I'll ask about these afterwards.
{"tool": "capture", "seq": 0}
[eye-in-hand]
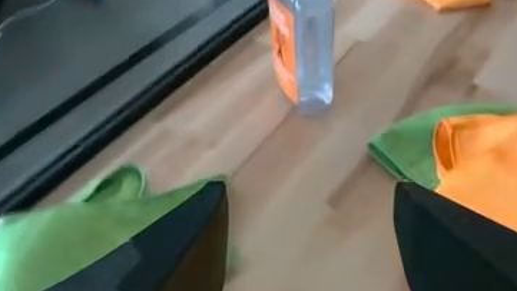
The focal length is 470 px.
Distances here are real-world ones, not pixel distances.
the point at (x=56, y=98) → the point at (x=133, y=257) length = 200.4cm
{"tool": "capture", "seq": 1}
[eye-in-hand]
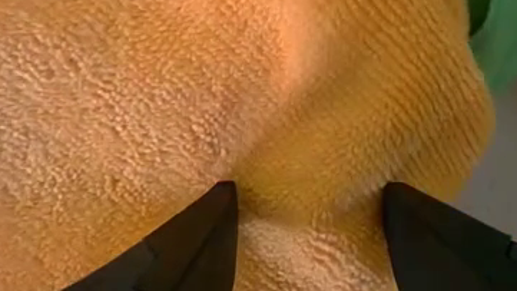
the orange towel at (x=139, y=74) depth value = 9.7cm
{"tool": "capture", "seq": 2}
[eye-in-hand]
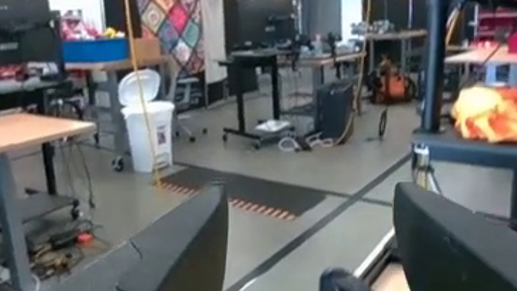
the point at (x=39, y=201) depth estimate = 336.1cm
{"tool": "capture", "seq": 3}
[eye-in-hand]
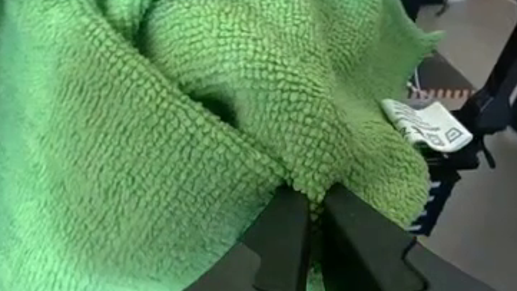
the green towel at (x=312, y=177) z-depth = 9.9cm
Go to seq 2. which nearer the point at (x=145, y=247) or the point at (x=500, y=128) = the point at (x=145, y=247)
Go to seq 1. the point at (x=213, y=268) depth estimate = 8.2cm
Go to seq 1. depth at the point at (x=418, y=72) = 9.8cm
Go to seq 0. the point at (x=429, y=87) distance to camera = 51.3cm
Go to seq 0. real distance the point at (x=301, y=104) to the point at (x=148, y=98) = 17.6cm
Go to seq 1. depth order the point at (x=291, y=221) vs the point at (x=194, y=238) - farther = the point at (x=291, y=221)
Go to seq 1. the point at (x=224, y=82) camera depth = 9.9cm
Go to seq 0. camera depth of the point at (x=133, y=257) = 7.1cm
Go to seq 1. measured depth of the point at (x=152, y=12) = 9.6cm
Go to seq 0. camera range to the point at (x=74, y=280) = 6.4cm
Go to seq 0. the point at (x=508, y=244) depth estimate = 7.3cm
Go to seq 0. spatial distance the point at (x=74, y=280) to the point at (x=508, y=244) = 6.5cm
